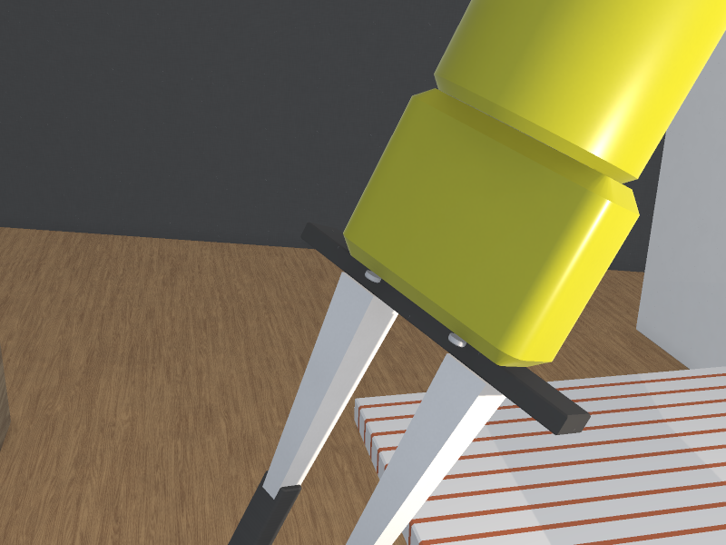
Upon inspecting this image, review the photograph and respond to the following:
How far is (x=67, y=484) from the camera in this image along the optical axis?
2161 mm

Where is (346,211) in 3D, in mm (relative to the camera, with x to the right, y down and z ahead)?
(-85, -309, 4049)

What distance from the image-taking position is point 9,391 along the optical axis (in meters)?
2.640

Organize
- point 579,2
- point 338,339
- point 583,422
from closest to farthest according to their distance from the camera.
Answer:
point 579,2 → point 583,422 → point 338,339

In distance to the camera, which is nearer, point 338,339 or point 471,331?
point 471,331

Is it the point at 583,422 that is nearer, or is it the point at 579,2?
the point at 579,2

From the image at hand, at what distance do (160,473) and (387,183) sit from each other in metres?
2.150

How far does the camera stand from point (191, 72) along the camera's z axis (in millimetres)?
3929

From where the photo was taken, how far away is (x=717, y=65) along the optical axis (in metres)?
2.688

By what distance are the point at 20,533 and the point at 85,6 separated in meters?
2.774

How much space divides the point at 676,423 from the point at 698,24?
748 mm

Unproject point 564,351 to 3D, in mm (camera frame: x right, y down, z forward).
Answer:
(760, 300, 3040)

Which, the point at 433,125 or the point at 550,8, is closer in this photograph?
the point at 550,8

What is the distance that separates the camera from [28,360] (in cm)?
285.6

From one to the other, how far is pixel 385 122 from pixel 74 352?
180.9cm

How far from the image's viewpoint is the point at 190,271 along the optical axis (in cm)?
377.7

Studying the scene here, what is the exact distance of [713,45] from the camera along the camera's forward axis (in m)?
0.197

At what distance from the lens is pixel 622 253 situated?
3.919 meters

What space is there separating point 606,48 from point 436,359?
280.1 centimetres

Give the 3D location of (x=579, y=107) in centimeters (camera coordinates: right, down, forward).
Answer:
(5.0, -3.8, 18.6)

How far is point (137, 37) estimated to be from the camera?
391.1 centimetres

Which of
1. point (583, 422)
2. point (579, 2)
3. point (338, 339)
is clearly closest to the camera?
point (579, 2)
